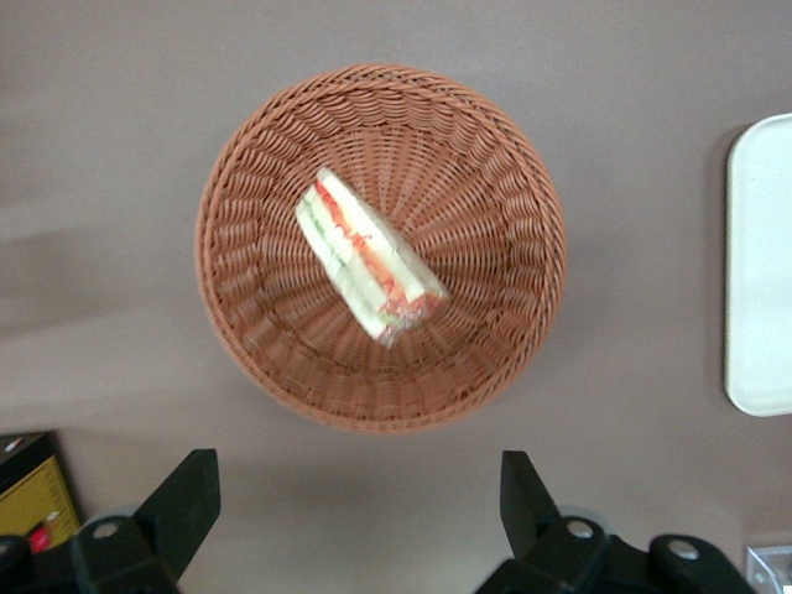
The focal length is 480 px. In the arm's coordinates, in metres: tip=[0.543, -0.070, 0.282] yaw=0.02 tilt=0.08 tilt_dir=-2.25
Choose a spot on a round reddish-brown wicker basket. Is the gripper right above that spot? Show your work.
Round reddish-brown wicker basket: pixel (470, 210)
Going straight down, the gripper lands at: (392, 330)
Gap right in the image ≈ 0.060 m
Gap up in the image ≈ 0.071 m
Image right, in the arm's axes = (cos(yaw), sin(yaw)) = (cos(0.02), sin(0.02)) = (1.000, 0.020)
Image up, in the arm's axes = (-sin(yaw), cos(yaw)) = (-0.020, 1.000)
Move = gap right × image right + gap up × image up = 0.060 × (1.000, 0.020) + 0.071 × (-0.020, 1.000) = (0.059, 0.072) m
Goal = tip + move = (0.543, -0.070) + (0.059, 0.072) = (0.602, 0.002) m
Distance to move = √(0.059² + 0.072²) = 0.093 m
Lined up (within 0.02 m)? 0.093 ≥ 0.02, so no
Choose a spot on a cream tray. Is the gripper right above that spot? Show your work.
Cream tray: pixel (762, 266)
Going straight down, the gripper lands at: (392, 330)
Gap right in the image ≈ 0.317 m
Gap up in the image ≈ 0.020 m
Image right, in the arm's axes = (cos(yaw), sin(yaw)) = (cos(0.02), sin(0.02)) = (1.000, 0.020)
Image up, in the arm's axes = (-sin(yaw), cos(yaw)) = (-0.020, 1.000)
Move = gap right × image right + gap up × image up = 0.317 × (1.000, 0.020) + 0.020 × (-0.020, 1.000) = (0.317, 0.026) m
Goal = tip + move = (0.543, -0.070) + (0.317, 0.026) = (0.860, -0.044) m
Distance to move = √(0.317² + 0.026²) = 0.318 m
Lined up (within 0.02 m)? 0.318 ≥ 0.02, so no
